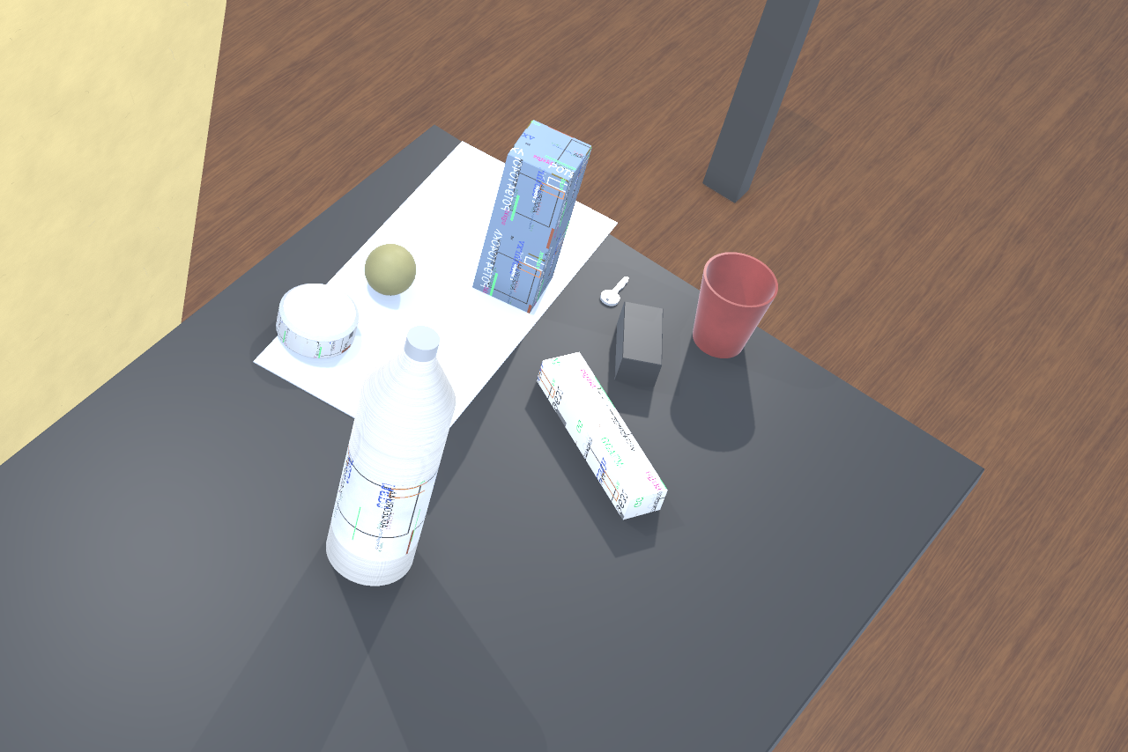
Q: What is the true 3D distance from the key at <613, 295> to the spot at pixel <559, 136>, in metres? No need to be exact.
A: 0.2 m
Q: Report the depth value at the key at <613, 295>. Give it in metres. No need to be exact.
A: I'd say 2.6 m.
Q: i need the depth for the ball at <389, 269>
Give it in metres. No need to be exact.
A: I'd estimate 2.5 m.
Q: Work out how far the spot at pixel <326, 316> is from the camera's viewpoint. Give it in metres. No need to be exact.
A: Its depth is about 2.5 m.
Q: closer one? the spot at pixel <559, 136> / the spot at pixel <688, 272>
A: That's the spot at pixel <559, 136>.
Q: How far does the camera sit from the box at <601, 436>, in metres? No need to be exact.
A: 2.4 m.
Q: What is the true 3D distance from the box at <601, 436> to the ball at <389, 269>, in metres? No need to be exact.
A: They're about 0.3 m apart.
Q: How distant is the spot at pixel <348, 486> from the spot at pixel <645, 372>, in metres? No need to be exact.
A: It's about 0.5 m.
